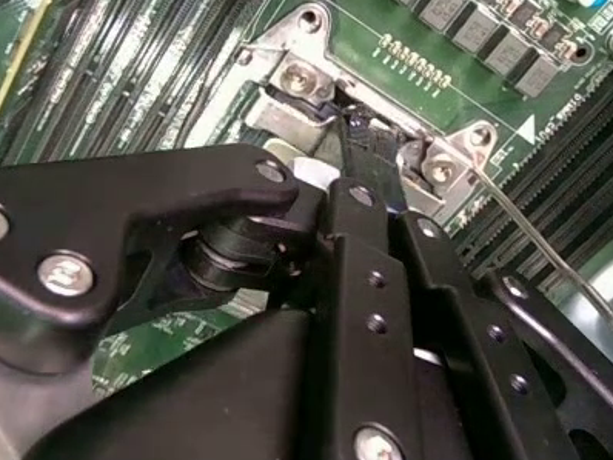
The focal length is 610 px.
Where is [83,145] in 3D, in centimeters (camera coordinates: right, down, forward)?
(-6.0, -2.3, 16.2)

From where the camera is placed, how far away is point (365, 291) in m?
0.09

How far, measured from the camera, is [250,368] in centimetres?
7.8

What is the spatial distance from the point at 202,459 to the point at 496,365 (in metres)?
0.05

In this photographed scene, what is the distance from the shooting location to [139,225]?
8.8cm

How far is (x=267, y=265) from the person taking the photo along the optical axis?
11.7cm

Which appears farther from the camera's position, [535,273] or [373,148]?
[535,273]

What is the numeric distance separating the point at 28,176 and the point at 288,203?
49 millimetres

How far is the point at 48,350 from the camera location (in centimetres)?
6.9

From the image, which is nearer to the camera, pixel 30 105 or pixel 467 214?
pixel 30 105

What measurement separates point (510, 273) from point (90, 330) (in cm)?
8.8

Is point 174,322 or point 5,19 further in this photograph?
point 174,322

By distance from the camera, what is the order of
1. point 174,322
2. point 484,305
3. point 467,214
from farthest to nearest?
point 174,322, point 467,214, point 484,305

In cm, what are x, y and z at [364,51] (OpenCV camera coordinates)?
(1.5, -4.5, 15.1)

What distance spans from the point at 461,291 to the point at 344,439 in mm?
47

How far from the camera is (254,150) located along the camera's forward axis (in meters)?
0.12

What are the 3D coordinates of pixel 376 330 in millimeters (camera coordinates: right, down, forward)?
(10, 14, 88)

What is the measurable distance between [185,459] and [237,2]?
0.365 ft

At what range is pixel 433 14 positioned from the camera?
0.454 feet

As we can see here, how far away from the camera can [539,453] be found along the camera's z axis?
7.6 cm

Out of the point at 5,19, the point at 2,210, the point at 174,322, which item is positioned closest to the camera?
the point at 2,210

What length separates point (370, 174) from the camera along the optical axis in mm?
143

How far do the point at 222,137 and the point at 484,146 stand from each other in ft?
0.23
